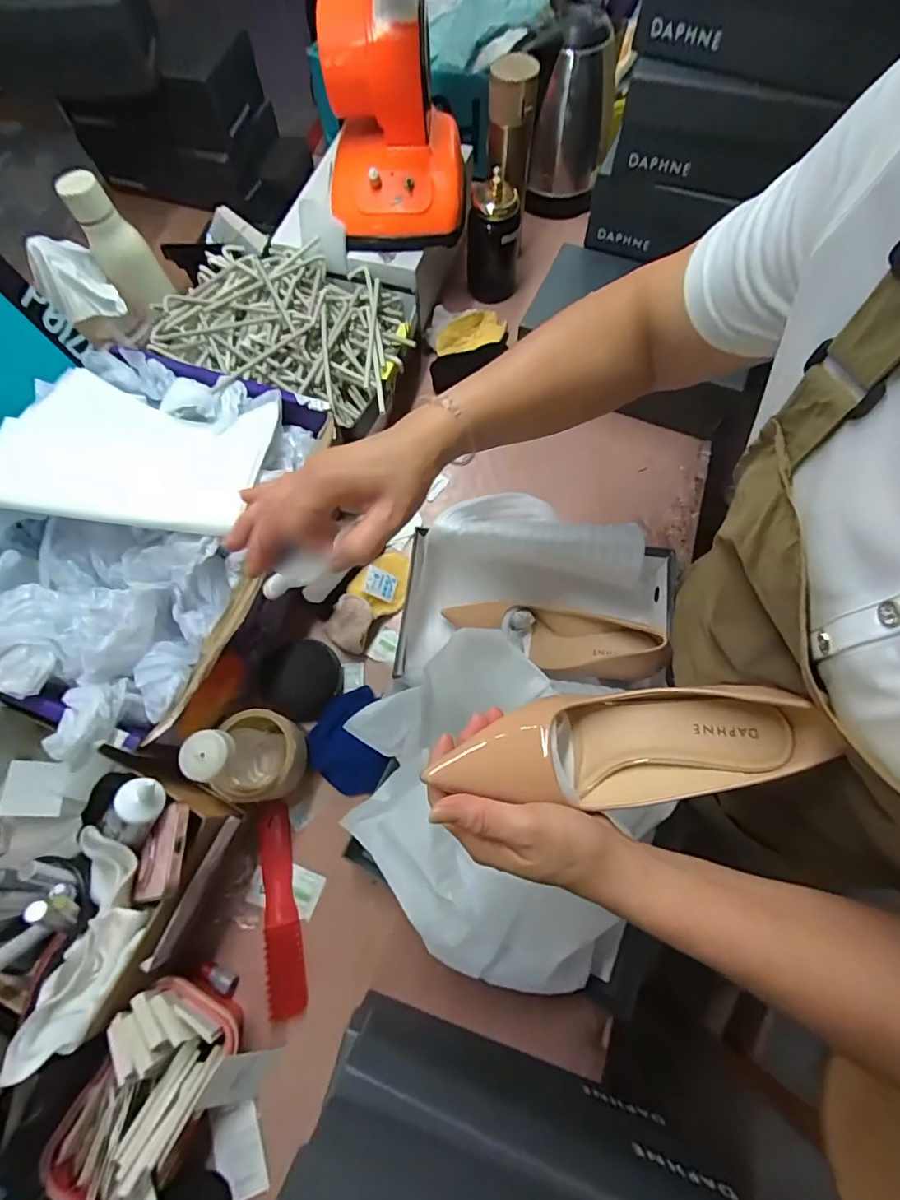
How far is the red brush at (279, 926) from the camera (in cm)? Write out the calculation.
Edge pixels: (275, 802), (289, 1022)
Physical span across the view ≈ 23.0 cm
Span in pixels = √((289 − 275)² + (1022 − 802)²) = 220 px
Focal length ≈ 490 px
Depth = focal length × physical span / span in pixels = 490 × 23.0 / 220 = 51.2 cm
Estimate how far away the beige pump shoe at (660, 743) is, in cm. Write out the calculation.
Edge pixels: (424, 772), (843, 743)
Physical span across the view ≈ 27.6 cm
Span in pixels = √((843 − 424)² + (772 − 743)²) = 420 px
Depth = focal length × physical span / span in pixels = 490 × 27.6 / 420 = 32.2 cm
